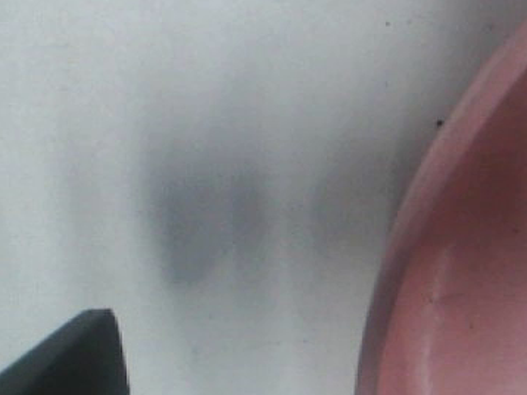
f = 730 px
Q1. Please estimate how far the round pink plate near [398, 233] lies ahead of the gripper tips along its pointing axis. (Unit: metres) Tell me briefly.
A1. 0.016 meters ahead.

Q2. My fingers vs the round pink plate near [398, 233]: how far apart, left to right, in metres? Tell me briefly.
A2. My estimate is 0.009 meters to the right.

